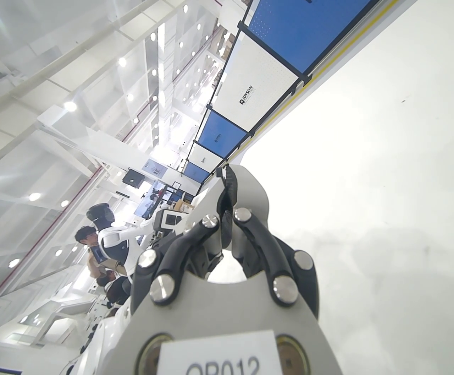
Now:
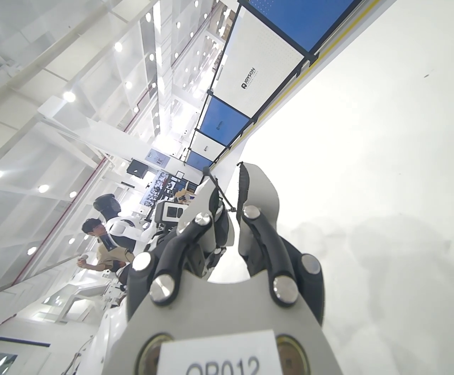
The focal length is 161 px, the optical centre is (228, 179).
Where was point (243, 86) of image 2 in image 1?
[241, 102]
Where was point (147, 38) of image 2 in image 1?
[151, 55]
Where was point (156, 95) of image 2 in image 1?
[157, 107]
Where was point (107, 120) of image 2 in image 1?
[106, 130]
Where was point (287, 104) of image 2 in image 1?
[283, 120]
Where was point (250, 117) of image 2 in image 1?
[247, 131]
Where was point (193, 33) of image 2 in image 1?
[194, 53]
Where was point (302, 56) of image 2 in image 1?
[296, 77]
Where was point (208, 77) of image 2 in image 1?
[207, 92]
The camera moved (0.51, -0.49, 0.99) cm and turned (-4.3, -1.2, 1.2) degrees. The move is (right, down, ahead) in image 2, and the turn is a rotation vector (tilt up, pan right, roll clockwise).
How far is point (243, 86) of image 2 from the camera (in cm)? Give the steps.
Same point in image 1: (241, 102)
Lens distortion: small
With the camera's turn undone = (241, 102) rotated by (4.3, 1.2, -1.2) degrees = (243, 86)
Disparity in x = 243 − 243 = 0 px, too small to triangulate
Depth by eye ≈ 262.2 cm
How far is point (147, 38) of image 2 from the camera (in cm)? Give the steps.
Same point in image 1: (151, 55)
Lens distortion: small
With the camera's turn undone = (151, 55) rotated by (4.3, 1.2, -1.2) degrees = (148, 38)
Disparity in x = 148 − 147 = 1 px, too small to triangulate
Depth by eye ≈ 542.3 cm
